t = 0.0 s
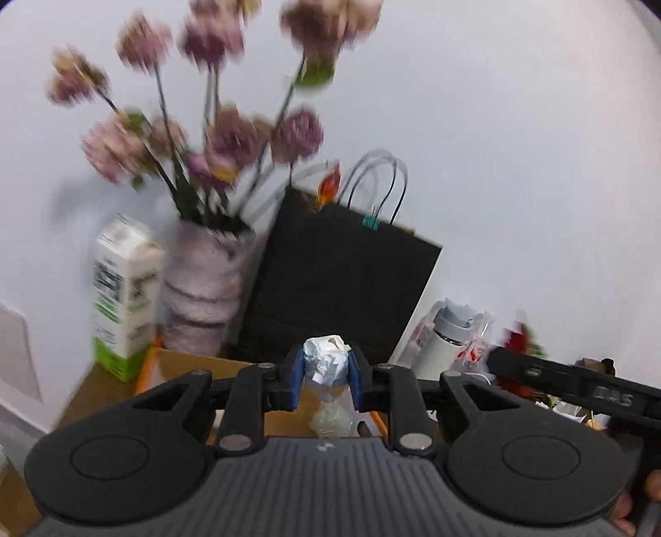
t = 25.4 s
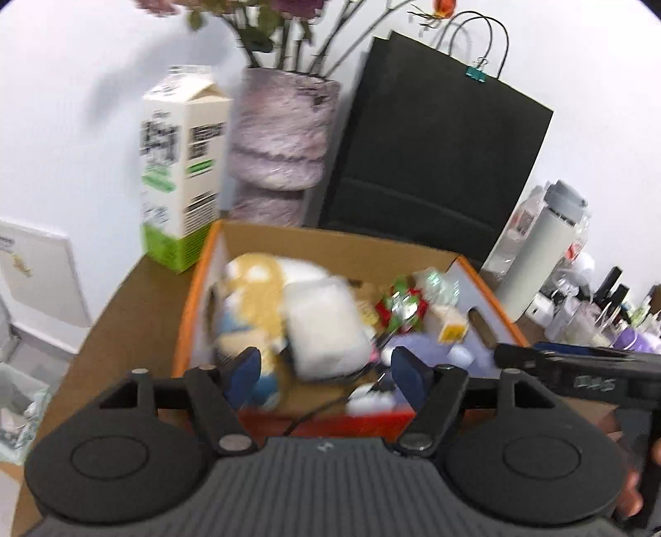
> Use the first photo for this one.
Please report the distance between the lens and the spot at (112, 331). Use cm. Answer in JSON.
{"result_cm": 34.2}
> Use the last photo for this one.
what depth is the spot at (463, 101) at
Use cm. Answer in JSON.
{"result_cm": 31.8}
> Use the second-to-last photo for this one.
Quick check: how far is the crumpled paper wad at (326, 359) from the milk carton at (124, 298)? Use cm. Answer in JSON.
{"result_cm": 32.1}
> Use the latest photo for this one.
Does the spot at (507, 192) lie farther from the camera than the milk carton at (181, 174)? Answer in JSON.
{"result": true}
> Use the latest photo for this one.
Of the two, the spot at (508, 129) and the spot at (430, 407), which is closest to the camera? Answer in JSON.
{"result": "spot at (430, 407)"}
